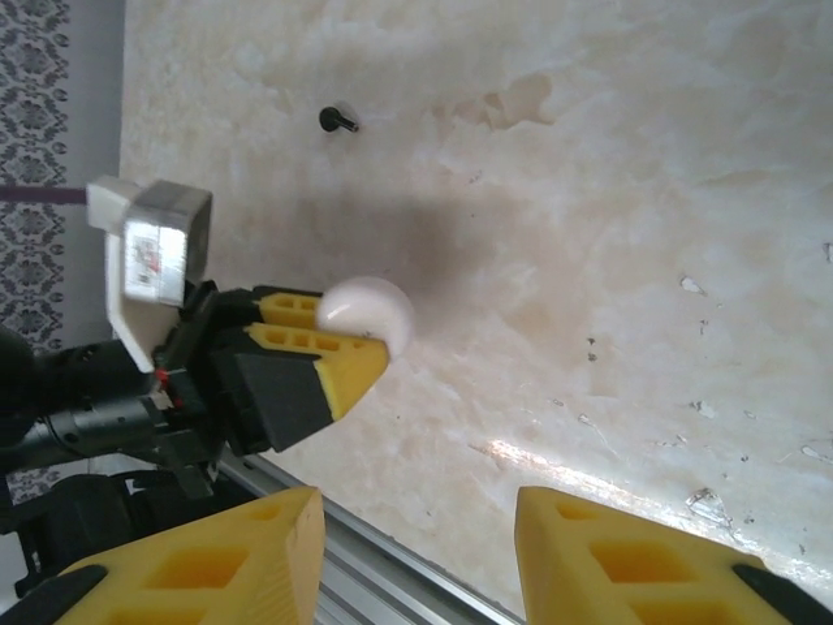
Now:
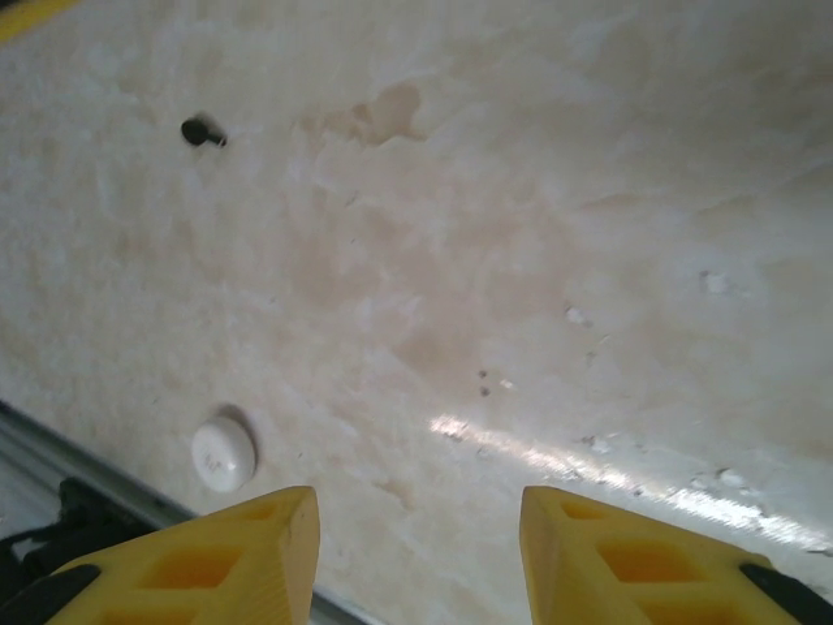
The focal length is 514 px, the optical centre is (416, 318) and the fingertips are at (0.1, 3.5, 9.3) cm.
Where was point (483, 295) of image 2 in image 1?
[598, 265]
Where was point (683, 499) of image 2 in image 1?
[792, 466]
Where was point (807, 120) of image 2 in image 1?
out of view
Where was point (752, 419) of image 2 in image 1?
out of view
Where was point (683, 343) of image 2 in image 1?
[803, 311]
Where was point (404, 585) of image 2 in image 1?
[490, 545]
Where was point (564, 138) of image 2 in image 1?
[690, 121]
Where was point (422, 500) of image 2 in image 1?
[517, 462]
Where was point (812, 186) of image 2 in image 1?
out of view
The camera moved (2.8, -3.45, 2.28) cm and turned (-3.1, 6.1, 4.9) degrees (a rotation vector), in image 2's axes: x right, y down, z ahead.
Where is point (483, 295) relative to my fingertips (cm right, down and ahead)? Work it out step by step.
In image 1: (598, 265)
Lens distortion: small
Without the rotation = (598, 265) rotated by (3.1, -6.1, -4.9) degrees = (533, 226)
Parallax in y = 226 − 295 = -69 px
Pixels from centre = 226 − 318 = -92 px
Depth = (focal length × move down − pixels from centre × move ahead) / parallax = (514 × (-3.45) − (-92) × 2.28) / (-69) = (-1773.3 − (-209.76)) / (-69) = -1563.54 / (-69) = 22.7 cm
Right of the camera = (x − centre x) × depth / focal length = (483 − 416) × 22.7 / 514 = 3.0 cm
Down from the camera = (y − centre y) × depth / focal length = (295 − 318) × 22.7 / 514 = -1.0 cm
Offset = (right, down, depth) − fingertips = (3.0, -1.0, 22.7) − (0.1, 3.5, 9.3) = (2.9, -4.5, 13.4) cm
Between the fingers? no
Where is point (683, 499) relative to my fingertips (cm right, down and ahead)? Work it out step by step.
In image 1: (792, 466)
Lens distortion: small
Without the rotation = (792, 466) rotated by (3.1, -6.1, -4.9) degrees = (719, 400)
Parallax in y = 400 − 499 = -99 px
Pixels from centre = 400 − 318 = 82 px
Depth = (focal length × move down − pixels from centre × move ahead) / parallax = (514 × (-3.45) − 82 × 2.28) / (-99) = (-1773.3 − 186.96) / (-99) = -1960.26 / (-99) = 19.8 cm
Right of the camera ≈ 10.4 cm
Down from the camera ≈ 7.1 cm
Offset = (right, down, depth) − fingertips = (10.4, 7.1, 19.8) − (0.1, 3.5, 9.3) = (10.3, 3.6, 10.5) cm
Between the fingers? no
